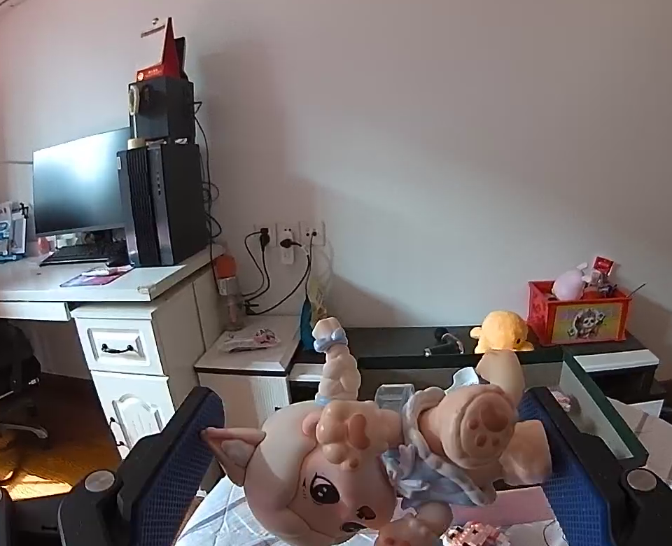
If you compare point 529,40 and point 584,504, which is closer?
point 584,504

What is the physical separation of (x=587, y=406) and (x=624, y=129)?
1.291 meters

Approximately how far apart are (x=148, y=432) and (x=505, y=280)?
49.89 inches

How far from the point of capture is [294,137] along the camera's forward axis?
1394mm

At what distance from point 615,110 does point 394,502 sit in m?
1.618

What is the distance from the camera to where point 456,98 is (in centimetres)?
129.7

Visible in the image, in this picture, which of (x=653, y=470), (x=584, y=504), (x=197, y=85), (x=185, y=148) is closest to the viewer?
(x=584, y=504)

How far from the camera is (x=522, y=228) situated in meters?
1.368

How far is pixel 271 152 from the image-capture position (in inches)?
55.73

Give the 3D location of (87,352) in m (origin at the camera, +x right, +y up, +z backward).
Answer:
(-0.725, -0.227, -1.091)

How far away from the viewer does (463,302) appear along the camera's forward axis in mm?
1458

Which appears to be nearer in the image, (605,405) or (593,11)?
(605,405)

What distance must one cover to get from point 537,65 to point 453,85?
31.1cm

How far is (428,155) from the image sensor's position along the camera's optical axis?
135.4cm

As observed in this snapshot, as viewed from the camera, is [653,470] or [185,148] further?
[185,148]

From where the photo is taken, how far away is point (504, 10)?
47.02 inches

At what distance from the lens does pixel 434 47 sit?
1264 millimetres

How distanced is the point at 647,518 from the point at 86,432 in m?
1.936

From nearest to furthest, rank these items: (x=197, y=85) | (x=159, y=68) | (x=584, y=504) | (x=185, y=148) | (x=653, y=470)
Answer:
(x=584, y=504) → (x=653, y=470) → (x=159, y=68) → (x=185, y=148) → (x=197, y=85)

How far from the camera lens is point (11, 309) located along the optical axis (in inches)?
42.99

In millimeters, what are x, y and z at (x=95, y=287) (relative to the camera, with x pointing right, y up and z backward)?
(-666, -38, -1060)

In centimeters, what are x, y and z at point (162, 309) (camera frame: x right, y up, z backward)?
(-46.1, -9.4, -108.0)

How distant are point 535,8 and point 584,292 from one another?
39.43 inches
